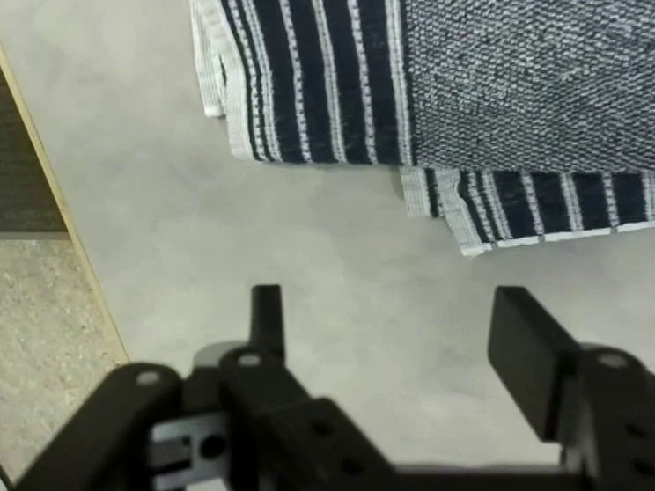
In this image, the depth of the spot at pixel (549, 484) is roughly 9.6 cm.
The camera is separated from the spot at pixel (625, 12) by 33.4 cm.
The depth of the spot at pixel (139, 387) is 11.0 cm.
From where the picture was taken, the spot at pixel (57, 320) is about 178.7 cm away.
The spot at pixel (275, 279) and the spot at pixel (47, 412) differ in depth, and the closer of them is the spot at pixel (275, 279).
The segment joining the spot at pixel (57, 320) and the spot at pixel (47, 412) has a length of 45.5 cm.
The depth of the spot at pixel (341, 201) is 43.1 cm.
